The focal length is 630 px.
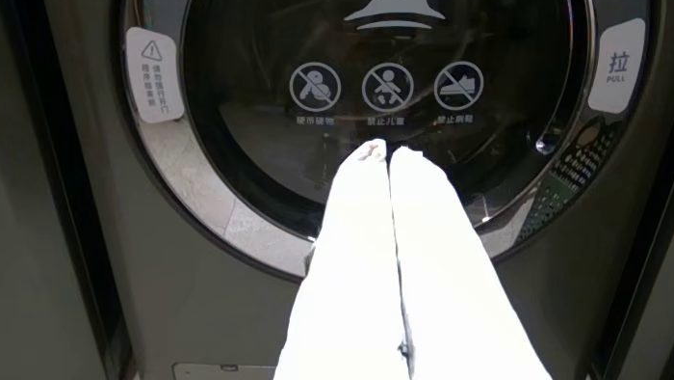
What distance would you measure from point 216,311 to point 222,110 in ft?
0.91

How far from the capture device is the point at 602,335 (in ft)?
3.19

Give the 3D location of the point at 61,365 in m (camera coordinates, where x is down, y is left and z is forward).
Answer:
(0.243, 0.386, 0.870)

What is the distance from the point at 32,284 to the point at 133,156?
250 millimetres

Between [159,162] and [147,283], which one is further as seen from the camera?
[147,283]

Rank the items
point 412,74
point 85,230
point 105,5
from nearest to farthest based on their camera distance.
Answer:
point 105,5
point 412,74
point 85,230

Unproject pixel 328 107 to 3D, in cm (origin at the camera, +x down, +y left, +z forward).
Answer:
(-8.6, 0.9, 66.5)

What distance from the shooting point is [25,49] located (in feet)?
2.16

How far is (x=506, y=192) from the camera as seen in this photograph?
2.382 feet

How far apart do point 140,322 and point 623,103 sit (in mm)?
637

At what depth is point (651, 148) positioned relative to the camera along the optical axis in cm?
71.9

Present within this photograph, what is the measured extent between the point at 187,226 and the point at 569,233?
0.45 m

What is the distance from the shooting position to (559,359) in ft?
2.94

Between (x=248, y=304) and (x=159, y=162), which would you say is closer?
(x=159, y=162)

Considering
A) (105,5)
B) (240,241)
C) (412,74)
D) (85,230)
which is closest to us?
(105,5)

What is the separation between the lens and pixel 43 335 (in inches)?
32.87

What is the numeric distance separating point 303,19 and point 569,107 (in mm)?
293

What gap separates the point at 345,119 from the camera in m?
0.67

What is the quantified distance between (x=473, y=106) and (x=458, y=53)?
6.2 cm

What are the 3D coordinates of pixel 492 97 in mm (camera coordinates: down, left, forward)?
(-97, -162, 670)

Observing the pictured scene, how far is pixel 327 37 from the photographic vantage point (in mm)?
627

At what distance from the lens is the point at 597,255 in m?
0.79
